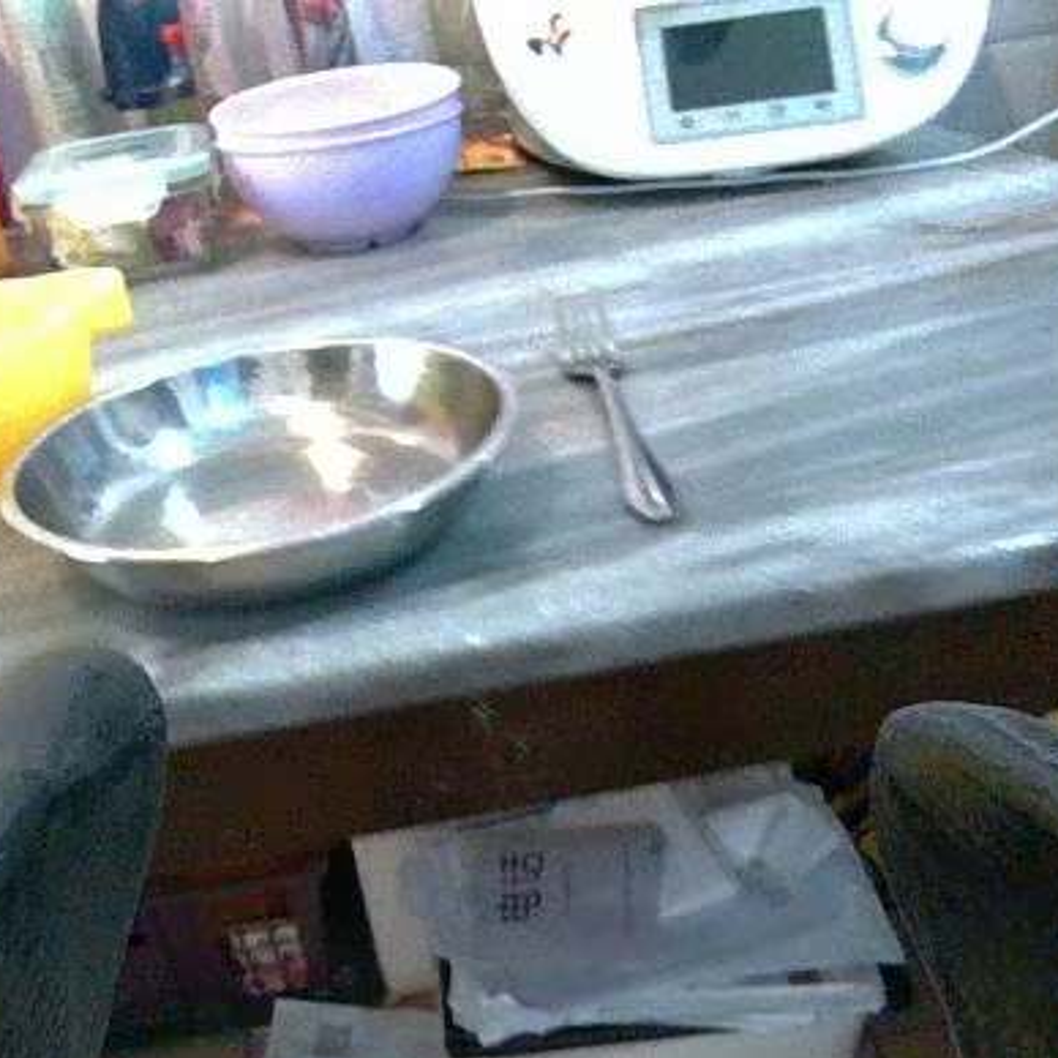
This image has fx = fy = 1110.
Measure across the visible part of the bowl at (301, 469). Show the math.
Real size ≈ 14.5 cm
Opposite edges: (5, 519), (508, 435)
Size in pixels = √((508 − 5)² + (519 − 435)²) = 510 px
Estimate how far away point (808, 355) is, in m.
0.417
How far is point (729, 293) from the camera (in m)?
0.486
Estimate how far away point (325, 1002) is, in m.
1.017
